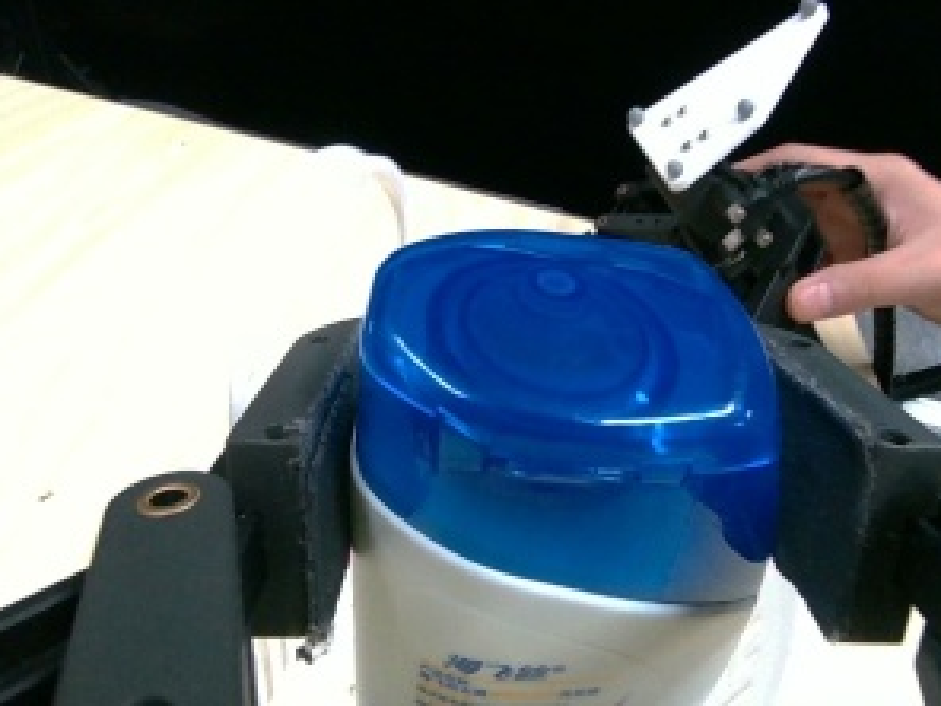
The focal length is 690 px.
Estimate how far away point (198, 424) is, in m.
0.27
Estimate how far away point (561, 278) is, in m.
0.09
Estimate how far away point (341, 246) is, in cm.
37.5
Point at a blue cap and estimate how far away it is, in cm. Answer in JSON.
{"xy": [570, 418], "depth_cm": 7.1}
